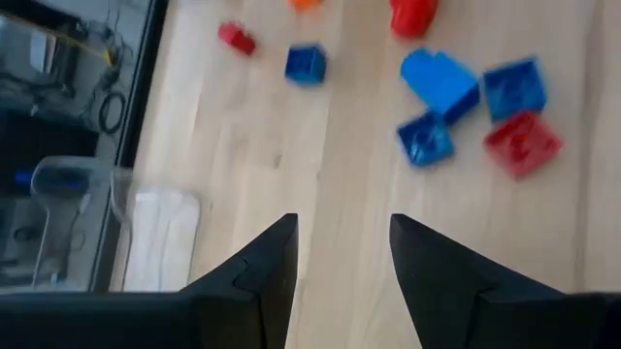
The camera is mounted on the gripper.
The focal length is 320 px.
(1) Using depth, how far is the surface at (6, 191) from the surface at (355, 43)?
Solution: Looks like 243.9 cm.
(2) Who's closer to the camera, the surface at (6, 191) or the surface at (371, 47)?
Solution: The surface at (371, 47) sits closer.
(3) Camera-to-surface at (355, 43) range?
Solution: The depth is 29.7 cm.
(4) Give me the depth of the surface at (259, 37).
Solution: Somewhere near 36.0 cm.
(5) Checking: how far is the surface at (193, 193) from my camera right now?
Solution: 37.0 cm or so.
